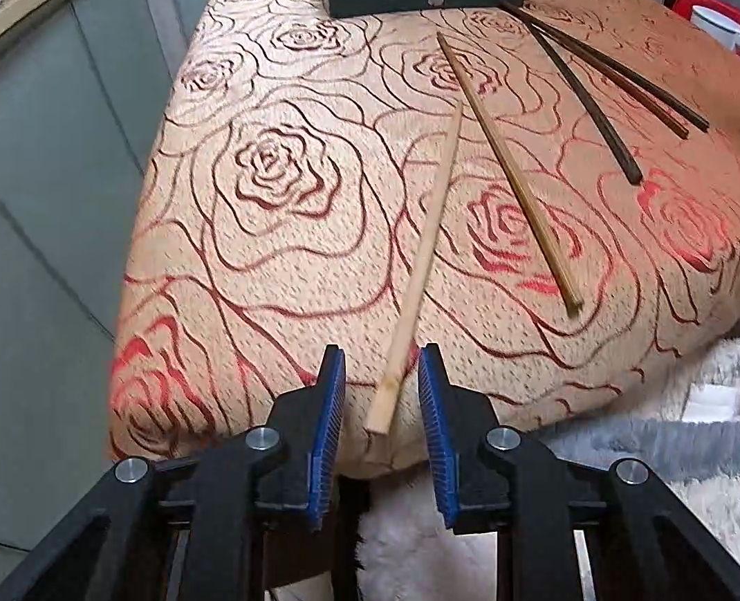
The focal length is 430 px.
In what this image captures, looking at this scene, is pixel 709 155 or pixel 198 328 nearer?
pixel 198 328

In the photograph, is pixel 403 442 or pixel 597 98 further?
pixel 597 98

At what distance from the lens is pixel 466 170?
202 mm

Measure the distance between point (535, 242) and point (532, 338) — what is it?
0.152 ft

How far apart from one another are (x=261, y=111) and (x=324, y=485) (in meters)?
0.237

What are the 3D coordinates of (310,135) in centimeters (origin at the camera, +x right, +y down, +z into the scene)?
(-3.4, -9.2, 22.5)

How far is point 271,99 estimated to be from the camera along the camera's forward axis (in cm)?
25.2

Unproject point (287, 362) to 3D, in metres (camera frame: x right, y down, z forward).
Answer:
(-0.029, 0.022, 0.149)

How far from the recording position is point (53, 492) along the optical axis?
448 mm

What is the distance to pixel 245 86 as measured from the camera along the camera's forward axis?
0.876 feet

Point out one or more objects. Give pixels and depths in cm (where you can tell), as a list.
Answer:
- light wooden chopstick (423, 253): 17.4 cm
- fluffy garment (724, 488)
- rose-patterned cloth (274, 156): 21.6 cm

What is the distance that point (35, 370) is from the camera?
1.561 feet

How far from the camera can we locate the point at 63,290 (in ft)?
1.890

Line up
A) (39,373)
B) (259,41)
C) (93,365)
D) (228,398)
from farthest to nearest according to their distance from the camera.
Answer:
1. (93,365)
2. (39,373)
3. (259,41)
4. (228,398)

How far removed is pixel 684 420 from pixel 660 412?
2.5 cm

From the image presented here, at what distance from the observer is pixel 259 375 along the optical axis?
0.146 m

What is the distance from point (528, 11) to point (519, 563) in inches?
18.51

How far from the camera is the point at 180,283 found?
0.563 ft
